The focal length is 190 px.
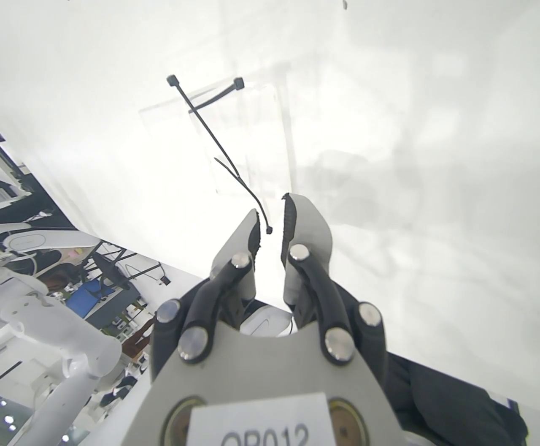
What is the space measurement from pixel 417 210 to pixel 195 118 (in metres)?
0.199

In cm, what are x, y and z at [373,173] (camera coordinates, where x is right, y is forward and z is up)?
(6.1, 12.7, 2.4)

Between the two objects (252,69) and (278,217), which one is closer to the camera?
(252,69)

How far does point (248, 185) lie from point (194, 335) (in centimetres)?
14.2

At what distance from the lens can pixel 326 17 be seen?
100 millimetres

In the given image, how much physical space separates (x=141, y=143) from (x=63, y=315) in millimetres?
607

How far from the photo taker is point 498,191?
0.336 ft

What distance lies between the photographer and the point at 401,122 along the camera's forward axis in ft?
0.352

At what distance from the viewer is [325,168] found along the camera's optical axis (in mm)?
141

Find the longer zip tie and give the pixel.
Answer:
(210, 131)

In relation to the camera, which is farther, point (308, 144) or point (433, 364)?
point (433, 364)

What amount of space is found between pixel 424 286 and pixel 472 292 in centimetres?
2.8

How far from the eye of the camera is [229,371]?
53mm

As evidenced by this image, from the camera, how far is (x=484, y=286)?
12.9cm

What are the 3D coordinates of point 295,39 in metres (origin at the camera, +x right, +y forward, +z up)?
(0.007, 0.111, 0.100)

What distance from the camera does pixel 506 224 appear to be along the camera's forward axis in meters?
0.108

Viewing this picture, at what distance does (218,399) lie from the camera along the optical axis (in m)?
0.048

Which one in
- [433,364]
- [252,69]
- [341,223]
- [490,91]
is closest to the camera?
[490,91]
